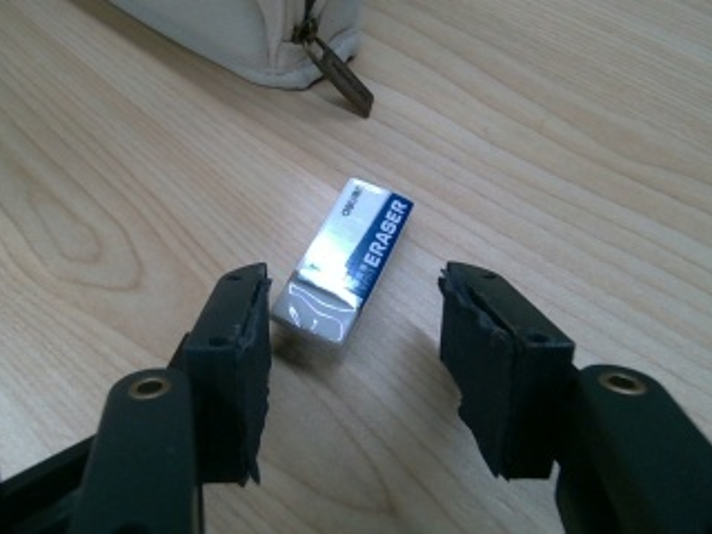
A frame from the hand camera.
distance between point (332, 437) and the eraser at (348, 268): 37 millimeters
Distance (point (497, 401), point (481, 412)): 7 millimeters
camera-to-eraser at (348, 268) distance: 92 millimeters
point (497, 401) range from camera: 74 millimeters
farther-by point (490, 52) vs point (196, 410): 107 millimeters
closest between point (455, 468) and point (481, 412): point (481, 412)
